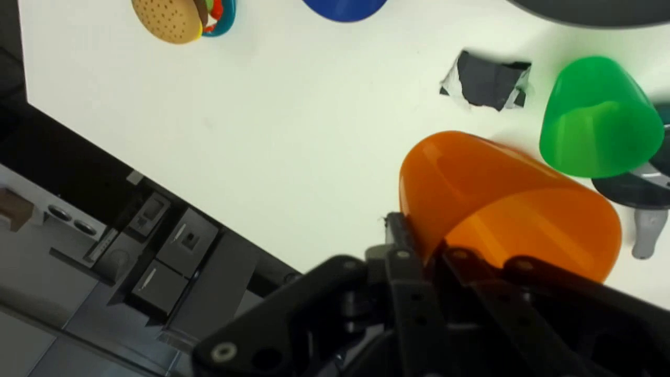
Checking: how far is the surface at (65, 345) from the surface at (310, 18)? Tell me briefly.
It's about 2354 mm.

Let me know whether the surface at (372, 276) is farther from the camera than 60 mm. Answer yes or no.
Yes.

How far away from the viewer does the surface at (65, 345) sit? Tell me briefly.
It's roughly 2004 mm from the lens.

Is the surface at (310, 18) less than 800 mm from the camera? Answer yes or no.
Yes.

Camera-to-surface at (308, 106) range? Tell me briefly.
Somewhere near 468 mm.

